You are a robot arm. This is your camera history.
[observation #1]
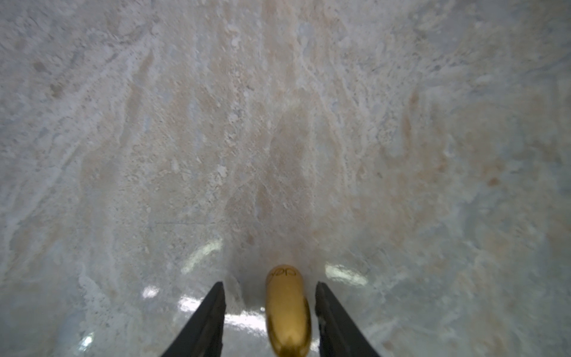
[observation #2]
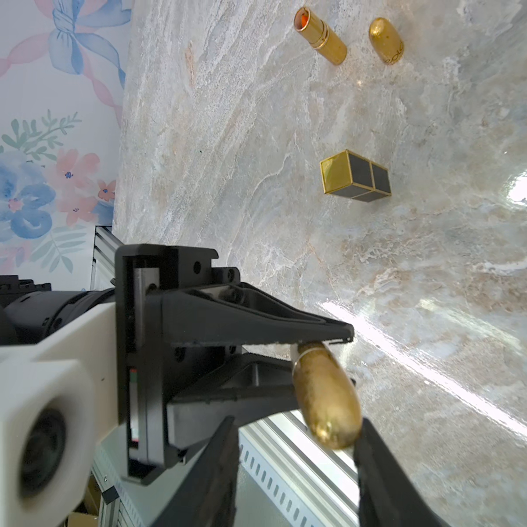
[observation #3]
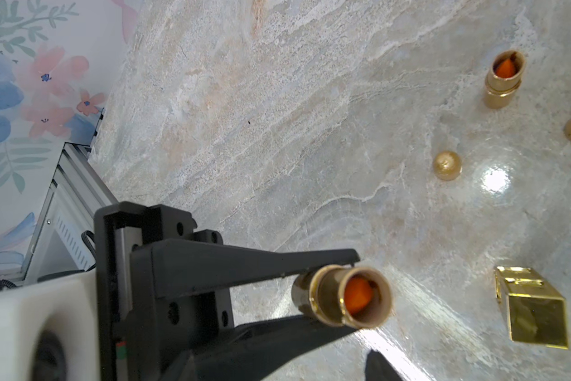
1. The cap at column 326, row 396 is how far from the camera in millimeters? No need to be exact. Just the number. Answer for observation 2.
91
